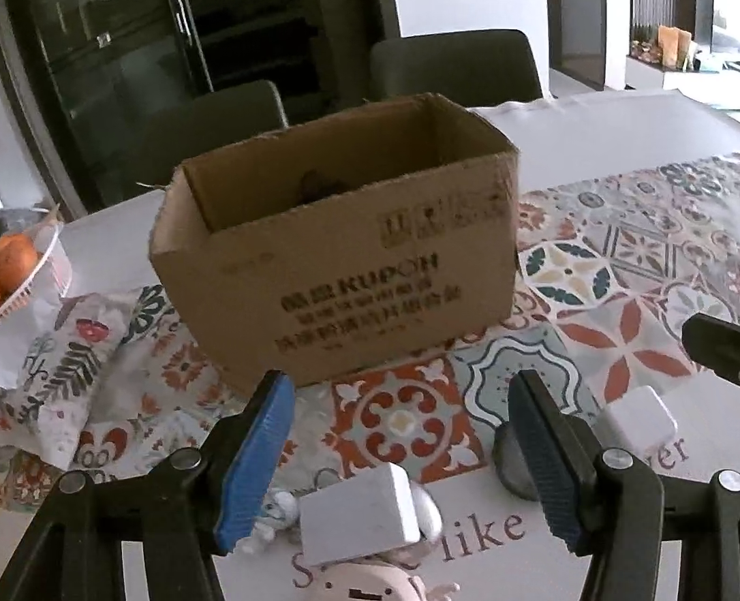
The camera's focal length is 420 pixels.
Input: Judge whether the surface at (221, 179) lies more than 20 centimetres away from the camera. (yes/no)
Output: Yes
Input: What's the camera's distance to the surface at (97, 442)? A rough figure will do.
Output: I'd estimate 31 centimetres.
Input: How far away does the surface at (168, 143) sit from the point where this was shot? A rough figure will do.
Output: About 70 centimetres from the camera.
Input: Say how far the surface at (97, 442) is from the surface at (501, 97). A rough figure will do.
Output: Best guess: 92 centimetres.
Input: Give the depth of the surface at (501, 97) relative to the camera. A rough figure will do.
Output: Roughly 80 centimetres.
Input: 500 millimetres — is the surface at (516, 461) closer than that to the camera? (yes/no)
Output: Yes
